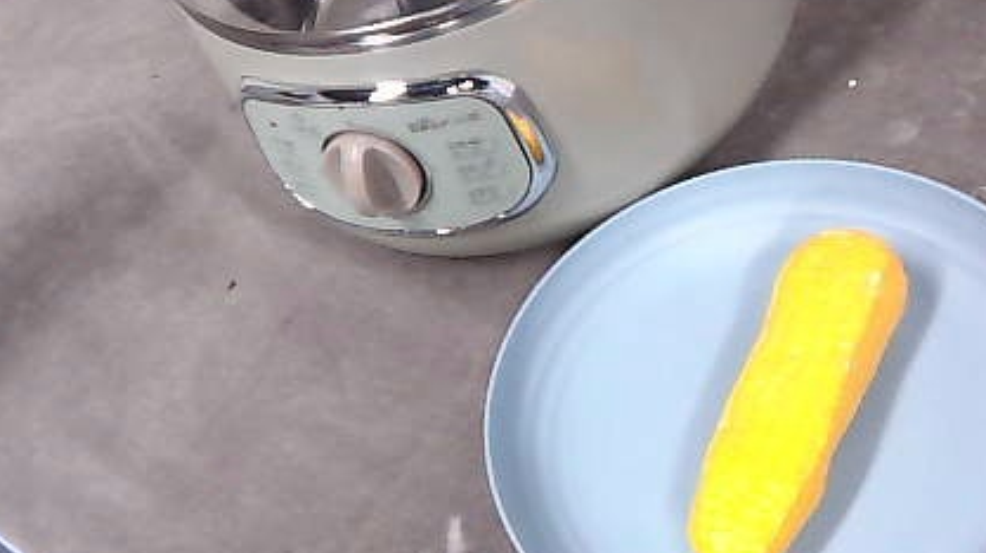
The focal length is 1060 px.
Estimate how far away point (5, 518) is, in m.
0.481
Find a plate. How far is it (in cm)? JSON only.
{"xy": [597, 405], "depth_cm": 40.4}
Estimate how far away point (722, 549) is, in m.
0.335
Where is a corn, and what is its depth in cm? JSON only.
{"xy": [795, 405], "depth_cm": 34.2}
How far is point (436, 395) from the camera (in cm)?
43.7
